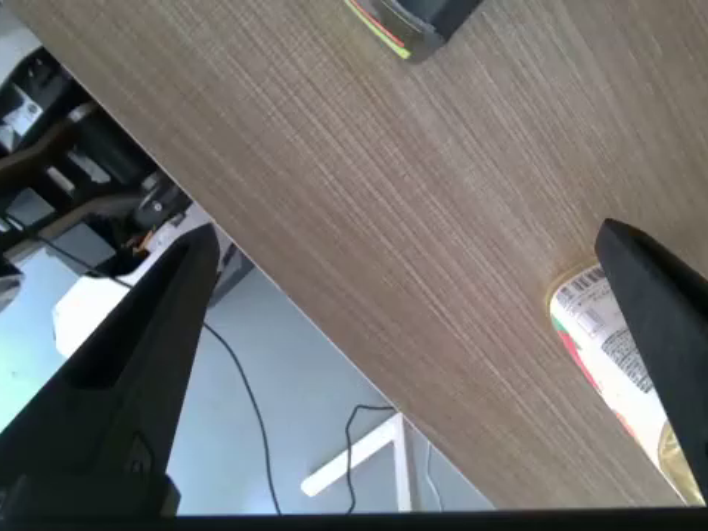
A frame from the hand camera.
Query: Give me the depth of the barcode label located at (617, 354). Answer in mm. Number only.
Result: 196
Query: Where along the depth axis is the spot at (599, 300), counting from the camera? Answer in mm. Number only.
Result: 231
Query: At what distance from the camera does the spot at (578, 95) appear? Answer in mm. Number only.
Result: 239
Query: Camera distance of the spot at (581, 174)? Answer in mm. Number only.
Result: 250
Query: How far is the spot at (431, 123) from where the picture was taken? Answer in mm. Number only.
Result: 245
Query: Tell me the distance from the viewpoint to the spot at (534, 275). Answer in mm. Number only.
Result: 266
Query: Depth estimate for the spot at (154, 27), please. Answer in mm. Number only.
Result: 235
